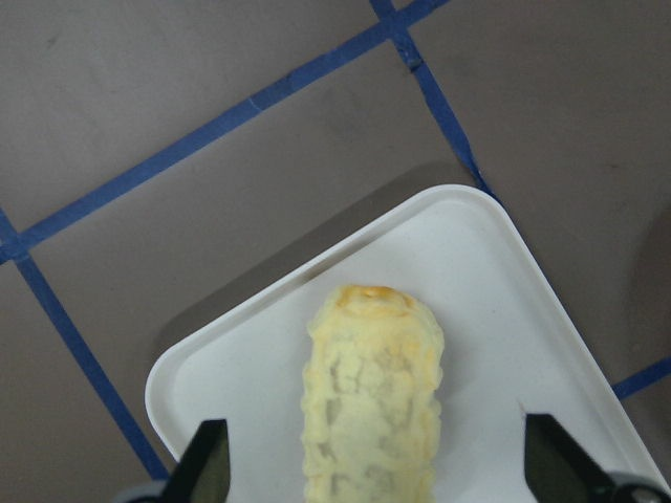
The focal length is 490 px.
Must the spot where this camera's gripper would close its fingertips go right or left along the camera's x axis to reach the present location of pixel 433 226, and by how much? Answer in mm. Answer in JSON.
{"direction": "right", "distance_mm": 40}

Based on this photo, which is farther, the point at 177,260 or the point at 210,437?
the point at 177,260

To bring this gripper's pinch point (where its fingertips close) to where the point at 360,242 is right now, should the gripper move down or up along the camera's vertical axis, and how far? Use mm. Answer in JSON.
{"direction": "up", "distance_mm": 62}

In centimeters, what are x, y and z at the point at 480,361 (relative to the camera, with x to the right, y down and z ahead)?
(7.9, 6.1, 26.9)

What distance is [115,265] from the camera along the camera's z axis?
0.884 ft

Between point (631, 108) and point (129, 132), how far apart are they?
0.268 m

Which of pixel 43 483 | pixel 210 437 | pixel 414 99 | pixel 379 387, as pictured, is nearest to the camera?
pixel 210 437

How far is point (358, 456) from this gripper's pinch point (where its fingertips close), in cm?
8.0

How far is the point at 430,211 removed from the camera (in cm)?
26.2

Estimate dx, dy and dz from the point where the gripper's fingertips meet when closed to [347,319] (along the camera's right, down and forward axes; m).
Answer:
(-0.007, -0.025, 0.073)

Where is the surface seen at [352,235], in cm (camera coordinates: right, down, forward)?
(0.8, -0.8, 25.4)

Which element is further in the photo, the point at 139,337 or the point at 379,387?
the point at 139,337

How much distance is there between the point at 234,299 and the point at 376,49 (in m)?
0.155

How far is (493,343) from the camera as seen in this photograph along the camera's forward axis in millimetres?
268

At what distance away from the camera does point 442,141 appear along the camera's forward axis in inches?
10.27

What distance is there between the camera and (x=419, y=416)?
0.752ft

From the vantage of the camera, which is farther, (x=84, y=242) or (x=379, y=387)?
(x=84, y=242)

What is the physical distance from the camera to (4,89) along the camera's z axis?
26.1 centimetres

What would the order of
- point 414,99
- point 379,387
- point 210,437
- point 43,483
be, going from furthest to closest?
point 43,483
point 414,99
point 379,387
point 210,437

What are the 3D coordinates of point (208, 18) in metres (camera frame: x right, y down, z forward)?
(-0.068, -0.123, 0.256)

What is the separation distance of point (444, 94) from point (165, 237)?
6.65 inches

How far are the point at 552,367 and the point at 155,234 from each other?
0.755 feet

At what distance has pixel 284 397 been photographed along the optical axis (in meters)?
0.274

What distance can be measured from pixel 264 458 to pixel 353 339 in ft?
0.336

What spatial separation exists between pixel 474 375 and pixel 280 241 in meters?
0.130

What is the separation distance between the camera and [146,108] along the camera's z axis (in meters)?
0.261

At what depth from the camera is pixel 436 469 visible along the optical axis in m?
0.277
